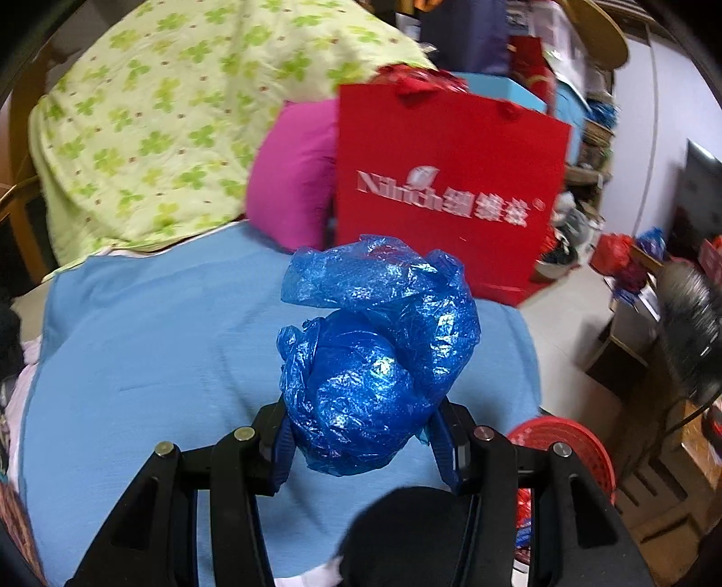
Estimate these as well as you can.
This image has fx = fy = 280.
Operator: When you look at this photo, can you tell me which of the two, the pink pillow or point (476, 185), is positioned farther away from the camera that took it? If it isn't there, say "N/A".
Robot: the pink pillow
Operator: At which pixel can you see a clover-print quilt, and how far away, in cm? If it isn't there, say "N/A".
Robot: (158, 117), 59.8 centimeters
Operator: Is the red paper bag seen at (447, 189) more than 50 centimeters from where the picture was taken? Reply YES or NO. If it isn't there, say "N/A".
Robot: NO
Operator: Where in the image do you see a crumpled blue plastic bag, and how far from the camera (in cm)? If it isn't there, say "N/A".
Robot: (375, 352), 8.8 centimeters
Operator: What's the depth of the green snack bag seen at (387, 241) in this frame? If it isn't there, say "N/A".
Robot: N/A
